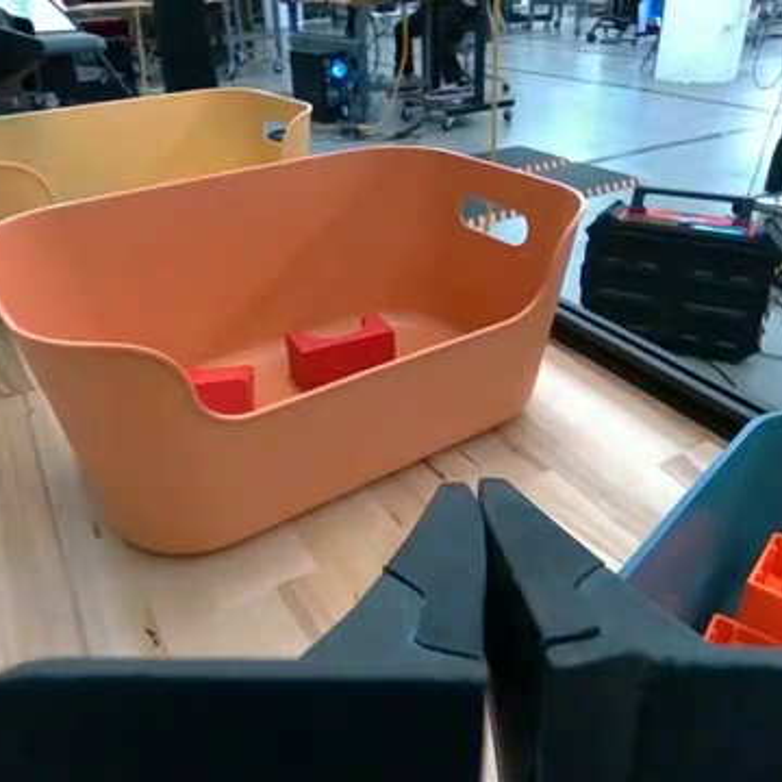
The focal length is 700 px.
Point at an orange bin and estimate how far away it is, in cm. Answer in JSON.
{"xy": [157, 281], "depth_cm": 40.9}
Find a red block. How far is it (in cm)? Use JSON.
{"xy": [326, 357], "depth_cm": 41.8}
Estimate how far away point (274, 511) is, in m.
0.314
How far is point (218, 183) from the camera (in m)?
0.411
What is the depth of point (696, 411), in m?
0.403
